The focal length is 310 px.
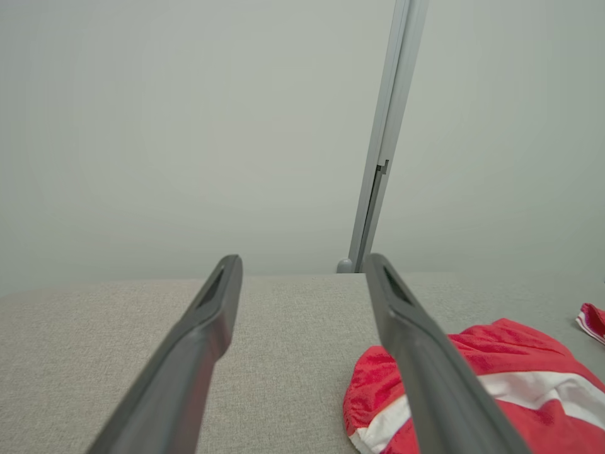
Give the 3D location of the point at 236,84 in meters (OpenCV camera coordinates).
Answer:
(-0.126, -0.268, 0.595)

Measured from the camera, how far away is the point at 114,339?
0.328 metres

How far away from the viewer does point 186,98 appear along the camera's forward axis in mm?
588

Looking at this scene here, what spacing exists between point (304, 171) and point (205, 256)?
0.300 metres

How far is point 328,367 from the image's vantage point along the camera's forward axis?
0.310m

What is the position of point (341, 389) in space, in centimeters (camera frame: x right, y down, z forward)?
(3.7, 15.4, 28.6)

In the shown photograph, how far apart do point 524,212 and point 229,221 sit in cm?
81.1

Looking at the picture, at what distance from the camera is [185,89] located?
22.90 inches

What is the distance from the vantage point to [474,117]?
71.9 cm

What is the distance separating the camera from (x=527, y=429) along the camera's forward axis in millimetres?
199

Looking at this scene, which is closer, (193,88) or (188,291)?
(188,291)

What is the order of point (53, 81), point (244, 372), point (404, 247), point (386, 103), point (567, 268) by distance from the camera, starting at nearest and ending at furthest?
point (244, 372), point (53, 81), point (386, 103), point (404, 247), point (567, 268)

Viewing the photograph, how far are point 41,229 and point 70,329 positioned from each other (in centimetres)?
40.6

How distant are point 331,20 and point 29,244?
2.443 ft

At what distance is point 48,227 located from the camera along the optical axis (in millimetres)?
626

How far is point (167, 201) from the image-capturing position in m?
0.656

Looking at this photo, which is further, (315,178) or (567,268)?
(567,268)

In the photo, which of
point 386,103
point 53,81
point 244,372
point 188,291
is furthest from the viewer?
point 386,103

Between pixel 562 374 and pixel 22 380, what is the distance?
1.486 ft

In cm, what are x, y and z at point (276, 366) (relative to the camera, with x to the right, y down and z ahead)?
(-2.7, 14.0, 30.6)

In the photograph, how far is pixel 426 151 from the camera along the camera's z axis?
0.738 metres

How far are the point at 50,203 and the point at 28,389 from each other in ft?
1.527

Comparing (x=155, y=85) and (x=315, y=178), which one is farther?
(x=315, y=178)
